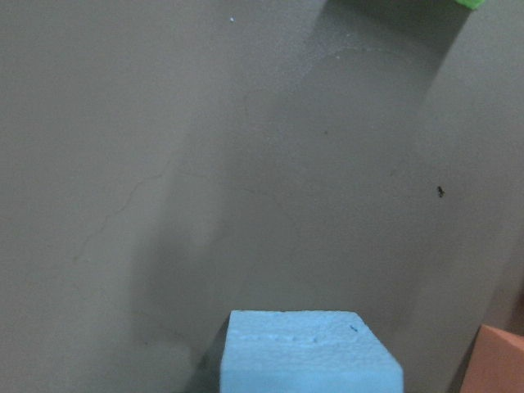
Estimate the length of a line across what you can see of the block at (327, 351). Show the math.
Real size ≈ 5.6 cm
Endpoints: (223, 351), (387, 351)
Size in the image = 387 - 223 = 164 px
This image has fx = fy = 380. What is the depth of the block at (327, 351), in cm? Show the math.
Depth = focal length × real size / size in the image = 380 × 5.6 / 164 = 13.0 cm
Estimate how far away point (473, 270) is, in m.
0.181
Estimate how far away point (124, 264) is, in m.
0.175
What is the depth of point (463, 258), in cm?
18.1
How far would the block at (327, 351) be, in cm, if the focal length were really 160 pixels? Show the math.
Depth = focal length × real size / size in the image = 160 × 5.6 / 164 = 5.5 cm
